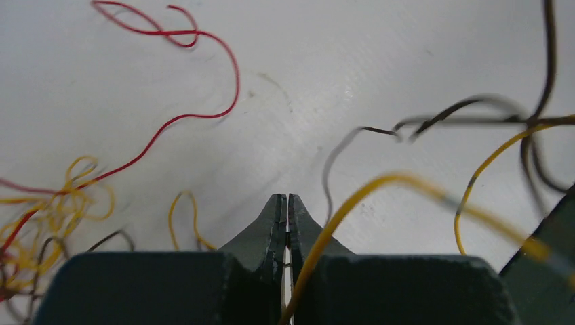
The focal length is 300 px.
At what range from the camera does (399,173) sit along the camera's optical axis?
0.731 ft

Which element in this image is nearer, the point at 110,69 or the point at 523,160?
the point at 110,69

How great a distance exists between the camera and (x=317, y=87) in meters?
0.214

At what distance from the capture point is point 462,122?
0.232 meters

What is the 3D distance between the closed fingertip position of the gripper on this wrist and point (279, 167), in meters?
0.063

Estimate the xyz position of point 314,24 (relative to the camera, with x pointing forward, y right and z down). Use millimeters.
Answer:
(215, 16, -105)

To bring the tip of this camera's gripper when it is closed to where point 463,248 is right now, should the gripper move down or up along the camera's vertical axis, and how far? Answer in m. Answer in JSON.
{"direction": "down", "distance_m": 0.047}

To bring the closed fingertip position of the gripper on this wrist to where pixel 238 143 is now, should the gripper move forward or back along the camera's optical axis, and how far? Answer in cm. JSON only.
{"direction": "forward", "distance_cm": 5.5}

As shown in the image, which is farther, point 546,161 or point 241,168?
point 546,161

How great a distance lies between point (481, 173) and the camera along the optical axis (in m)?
0.234

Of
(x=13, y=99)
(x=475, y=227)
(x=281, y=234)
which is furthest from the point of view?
(x=475, y=227)

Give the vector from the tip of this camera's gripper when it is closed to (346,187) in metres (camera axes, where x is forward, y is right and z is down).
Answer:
(0.067, 0.042, -0.003)

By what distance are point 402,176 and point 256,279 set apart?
0.201m

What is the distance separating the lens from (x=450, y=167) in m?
0.230

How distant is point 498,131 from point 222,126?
0.219m

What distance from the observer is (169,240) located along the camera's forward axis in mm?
196

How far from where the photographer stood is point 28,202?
182 mm

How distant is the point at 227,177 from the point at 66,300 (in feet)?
0.573

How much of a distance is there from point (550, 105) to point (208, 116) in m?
0.280

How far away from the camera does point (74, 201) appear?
0.186m

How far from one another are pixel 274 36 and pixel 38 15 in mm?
152

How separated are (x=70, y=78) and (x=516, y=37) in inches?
13.31

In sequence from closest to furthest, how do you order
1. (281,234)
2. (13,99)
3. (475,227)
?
(281,234) → (13,99) → (475,227)

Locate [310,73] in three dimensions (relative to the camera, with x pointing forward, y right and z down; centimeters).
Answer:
(21.4, 1.3, -6.8)

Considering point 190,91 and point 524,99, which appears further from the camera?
point 524,99

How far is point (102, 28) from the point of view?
0.628 ft

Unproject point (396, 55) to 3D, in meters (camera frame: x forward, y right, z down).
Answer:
(0.224, 0.080, -0.085)
